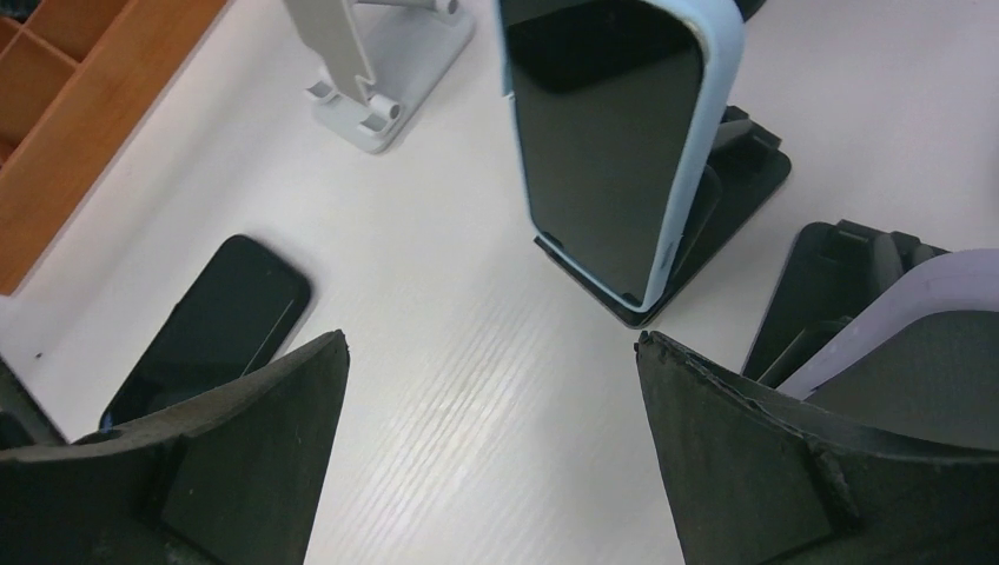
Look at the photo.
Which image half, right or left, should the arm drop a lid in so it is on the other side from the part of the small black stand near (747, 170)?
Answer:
Left.
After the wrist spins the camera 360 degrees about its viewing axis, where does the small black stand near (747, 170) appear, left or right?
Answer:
Right.
